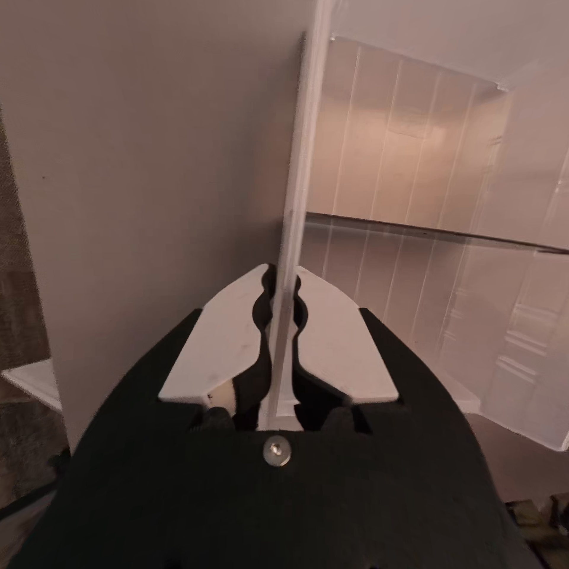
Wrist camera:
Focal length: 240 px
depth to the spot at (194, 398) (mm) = 64
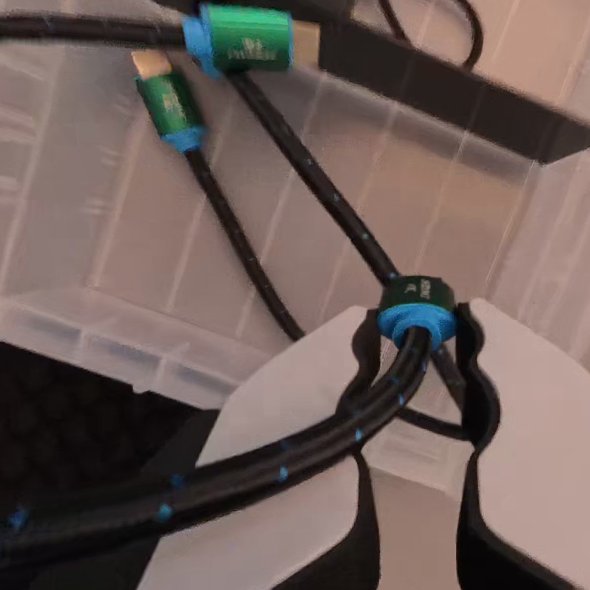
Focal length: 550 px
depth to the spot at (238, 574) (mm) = 68
